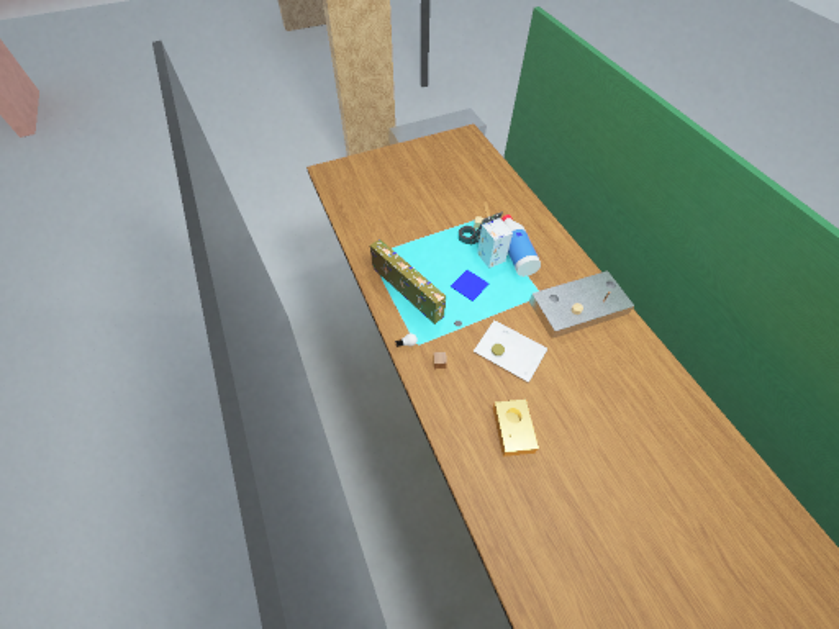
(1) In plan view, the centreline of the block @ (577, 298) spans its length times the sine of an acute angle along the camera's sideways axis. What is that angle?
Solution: approximately 70°
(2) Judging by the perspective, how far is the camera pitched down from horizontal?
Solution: approximately 57°
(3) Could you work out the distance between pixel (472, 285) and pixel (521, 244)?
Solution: approximately 0.17 metres
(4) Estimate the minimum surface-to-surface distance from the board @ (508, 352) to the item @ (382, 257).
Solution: approximately 0.11 metres
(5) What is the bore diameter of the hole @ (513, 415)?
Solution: approximately 0.03 metres
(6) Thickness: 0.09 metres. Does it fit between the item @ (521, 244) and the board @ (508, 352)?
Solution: yes
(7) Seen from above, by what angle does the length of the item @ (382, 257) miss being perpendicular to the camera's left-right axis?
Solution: approximately 43°
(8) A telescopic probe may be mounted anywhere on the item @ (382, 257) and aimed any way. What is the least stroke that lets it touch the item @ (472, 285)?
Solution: approximately 0.08 metres
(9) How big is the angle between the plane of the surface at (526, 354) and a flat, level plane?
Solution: approximately 0°
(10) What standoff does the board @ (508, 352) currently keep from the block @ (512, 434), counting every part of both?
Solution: approximately 0.05 metres
